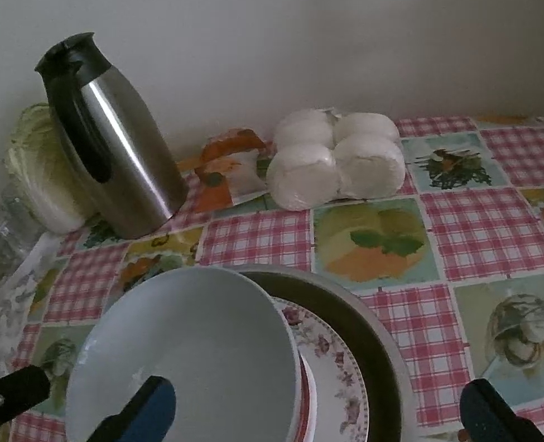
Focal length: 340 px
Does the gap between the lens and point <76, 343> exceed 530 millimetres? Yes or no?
No.
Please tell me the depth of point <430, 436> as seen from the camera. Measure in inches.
7.3 inches.
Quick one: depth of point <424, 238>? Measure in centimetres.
31.2 centimetres.
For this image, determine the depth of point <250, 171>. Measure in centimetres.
41.2 centimetres.
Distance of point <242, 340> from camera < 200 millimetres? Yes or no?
Yes.
